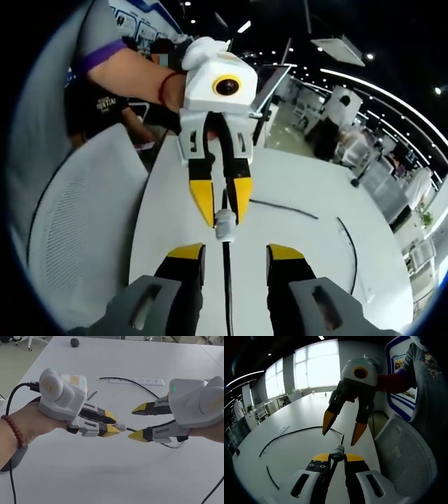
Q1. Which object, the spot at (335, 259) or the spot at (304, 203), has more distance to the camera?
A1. the spot at (304, 203)

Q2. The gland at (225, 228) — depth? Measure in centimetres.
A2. roughly 13.4 centimetres

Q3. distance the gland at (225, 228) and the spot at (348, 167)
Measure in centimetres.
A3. roughly 294.6 centimetres

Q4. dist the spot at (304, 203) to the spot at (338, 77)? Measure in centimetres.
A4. roughly 562.7 centimetres

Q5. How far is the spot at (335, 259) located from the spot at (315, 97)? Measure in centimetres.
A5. roughly 526.7 centimetres

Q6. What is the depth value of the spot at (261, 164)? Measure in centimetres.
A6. roughly 54.1 centimetres

